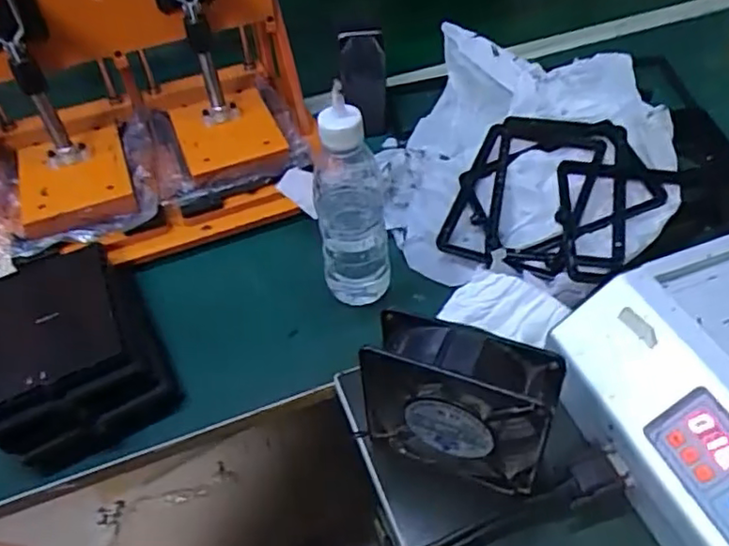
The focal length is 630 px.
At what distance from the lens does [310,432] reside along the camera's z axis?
52.82 inches

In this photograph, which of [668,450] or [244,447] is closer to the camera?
[668,450]

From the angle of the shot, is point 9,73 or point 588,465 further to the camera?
point 9,73

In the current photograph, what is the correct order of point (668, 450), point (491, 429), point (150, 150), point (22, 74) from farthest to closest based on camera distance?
point (150, 150), point (22, 74), point (491, 429), point (668, 450)

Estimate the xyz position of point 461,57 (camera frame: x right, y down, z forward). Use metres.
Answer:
(0.110, -0.243, 0.702)

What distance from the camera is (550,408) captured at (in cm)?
34.3

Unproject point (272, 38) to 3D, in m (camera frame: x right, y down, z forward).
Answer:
(-0.102, -0.263, 0.703)

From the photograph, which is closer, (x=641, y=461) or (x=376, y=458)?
(x=641, y=461)

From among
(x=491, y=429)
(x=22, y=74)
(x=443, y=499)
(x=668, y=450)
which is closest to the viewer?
(x=668, y=450)

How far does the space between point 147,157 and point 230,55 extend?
17.6 centimetres

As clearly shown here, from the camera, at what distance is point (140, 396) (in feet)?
1.64

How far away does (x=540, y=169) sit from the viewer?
62.0cm

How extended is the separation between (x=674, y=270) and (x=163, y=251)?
0.46 meters

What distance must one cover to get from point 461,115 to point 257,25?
247 millimetres

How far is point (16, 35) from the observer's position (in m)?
0.55

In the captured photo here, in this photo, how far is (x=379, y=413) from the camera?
1.420 feet

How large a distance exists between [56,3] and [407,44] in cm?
46.9

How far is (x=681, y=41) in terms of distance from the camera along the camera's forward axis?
909mm

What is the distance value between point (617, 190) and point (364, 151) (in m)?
0.25

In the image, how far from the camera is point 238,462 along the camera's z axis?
1.34 metres

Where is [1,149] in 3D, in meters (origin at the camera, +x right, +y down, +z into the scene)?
(-0.391, -0.133, 0.684)

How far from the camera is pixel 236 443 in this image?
1.33 m

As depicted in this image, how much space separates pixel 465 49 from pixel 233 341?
1.336 ft
